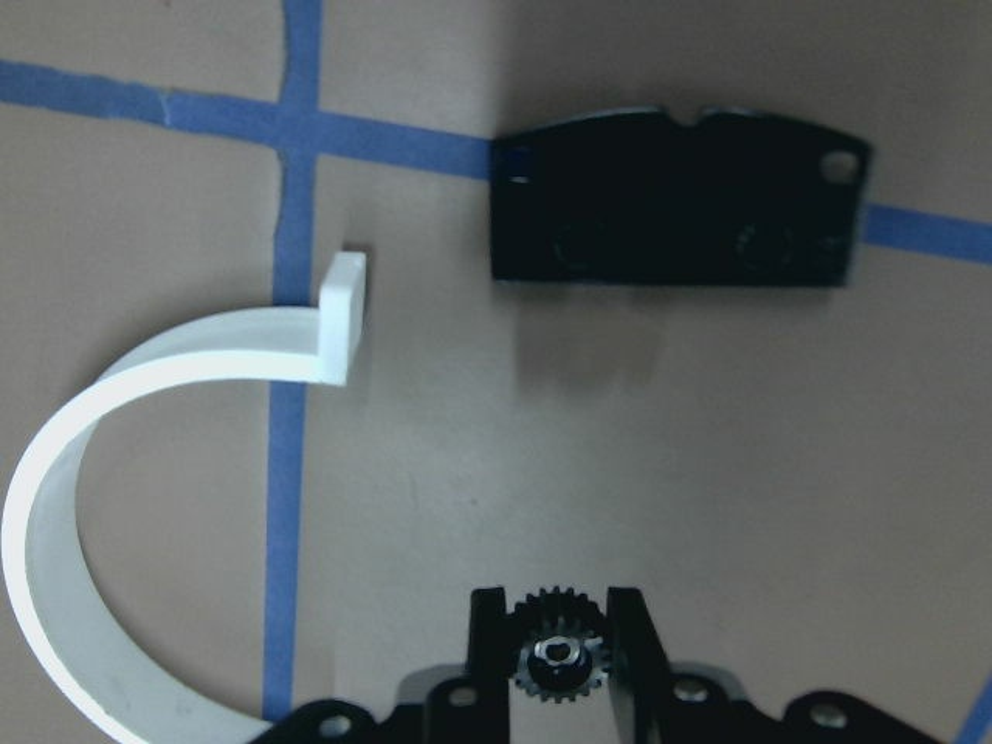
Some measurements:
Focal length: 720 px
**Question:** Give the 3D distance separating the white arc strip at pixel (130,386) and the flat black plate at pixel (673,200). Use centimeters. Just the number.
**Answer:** 13.4

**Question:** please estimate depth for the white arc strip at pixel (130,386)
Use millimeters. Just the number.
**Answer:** 168

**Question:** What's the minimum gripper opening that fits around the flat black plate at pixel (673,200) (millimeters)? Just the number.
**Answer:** 37

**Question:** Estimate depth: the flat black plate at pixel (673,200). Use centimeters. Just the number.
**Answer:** 16.5

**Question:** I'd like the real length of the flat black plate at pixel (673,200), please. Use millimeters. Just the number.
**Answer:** 87

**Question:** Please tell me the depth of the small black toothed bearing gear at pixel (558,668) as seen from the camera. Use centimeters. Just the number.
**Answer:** 15.3

